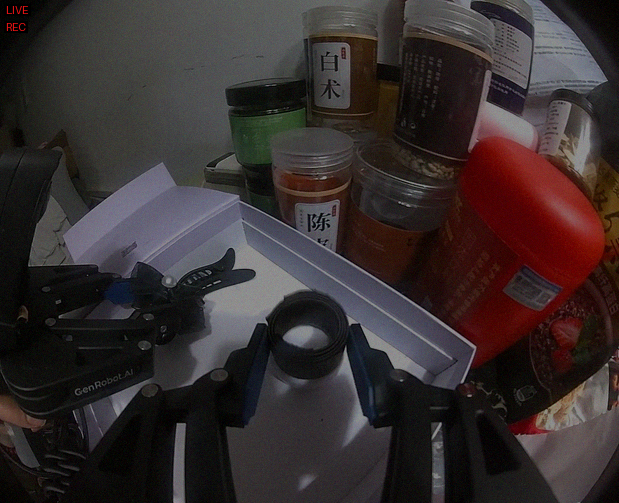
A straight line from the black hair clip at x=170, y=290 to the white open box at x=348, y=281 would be 13 cm long.
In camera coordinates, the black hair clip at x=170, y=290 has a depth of 15 cm.
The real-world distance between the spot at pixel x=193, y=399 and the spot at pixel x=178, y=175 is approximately 51 cm.
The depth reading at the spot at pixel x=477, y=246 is 9 cm.
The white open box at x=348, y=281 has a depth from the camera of 17 cm.
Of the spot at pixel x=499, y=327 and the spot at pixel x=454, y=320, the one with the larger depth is the spot at pixel x=454, y=320.
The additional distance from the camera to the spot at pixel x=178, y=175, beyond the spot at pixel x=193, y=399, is 38 cm.
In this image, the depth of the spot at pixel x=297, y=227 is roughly 18 cm.
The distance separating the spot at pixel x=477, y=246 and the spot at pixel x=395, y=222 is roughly 7 cm.
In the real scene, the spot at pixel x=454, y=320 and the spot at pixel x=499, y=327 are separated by 3 cm, point to point.
